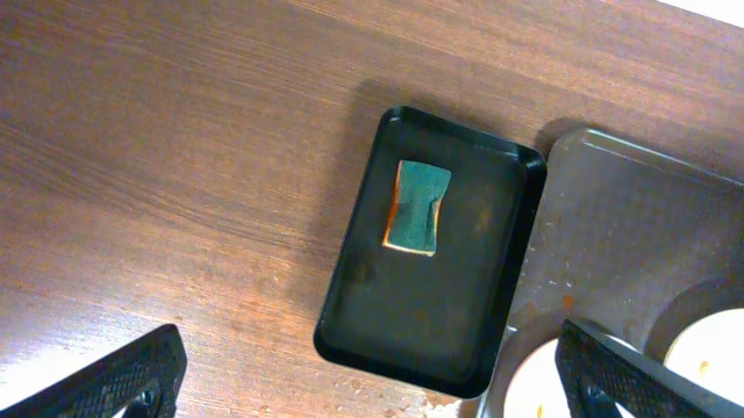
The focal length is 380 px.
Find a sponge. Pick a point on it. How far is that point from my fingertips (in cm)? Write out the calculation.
Where the fingertips would meet: pixel (370, 343), depth ~ 9.5 cm
Sponge: pixel (422, 179), depth ~ 40.3 cm
Forward = object depth - fingertip depth = 40.3 - 9.5 = 30.8 cm
Right of the fingertips ~ 5.2 cm
Down from the fingertips ~ -6.6 cm
Total distance = sqrt(forward**2 + right**2 + down**2) = sqrt(30.8**2 + 5.2**2 + (-6.6)**2) = 31.9 cm
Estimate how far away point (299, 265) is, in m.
0.412
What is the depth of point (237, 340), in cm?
40.2
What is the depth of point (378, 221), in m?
0.420
